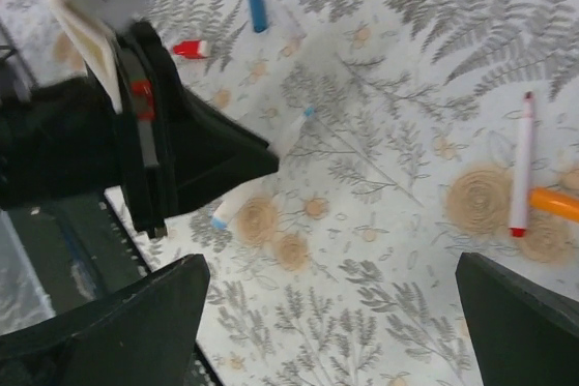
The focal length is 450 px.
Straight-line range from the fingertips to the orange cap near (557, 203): 6.4 inches.
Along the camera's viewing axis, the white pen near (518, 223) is 10.2 inches out.
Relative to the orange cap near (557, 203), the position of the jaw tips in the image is lower.
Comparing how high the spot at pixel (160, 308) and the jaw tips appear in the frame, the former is lower.
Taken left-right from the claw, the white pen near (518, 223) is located 4.2 inches right.
